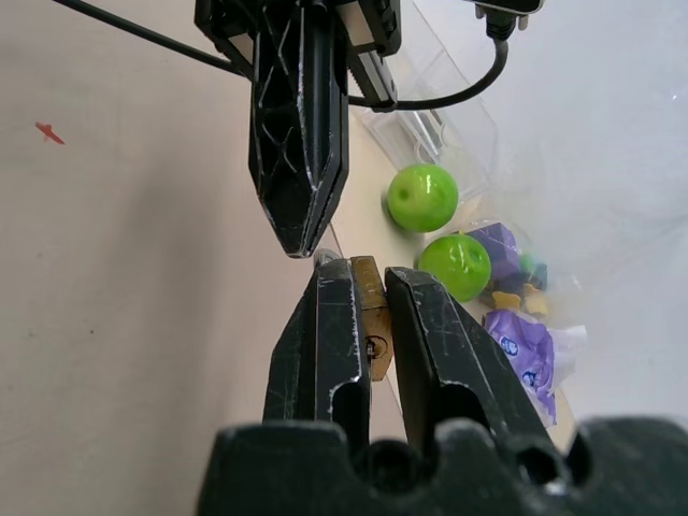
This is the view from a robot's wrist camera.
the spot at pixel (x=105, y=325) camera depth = 21.5 cm
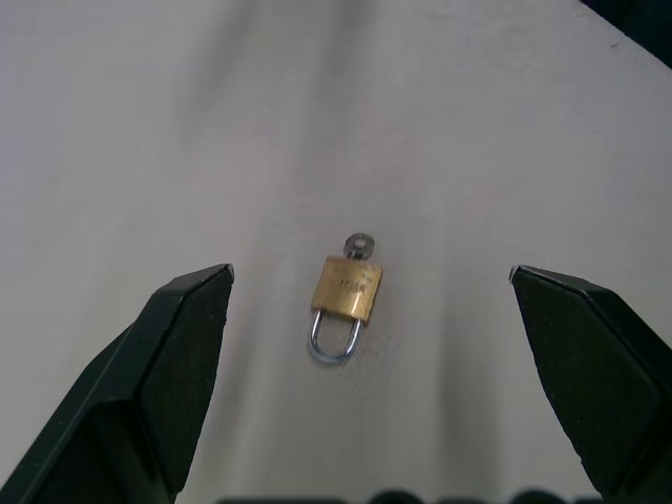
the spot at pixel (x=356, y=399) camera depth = 14.2 cm
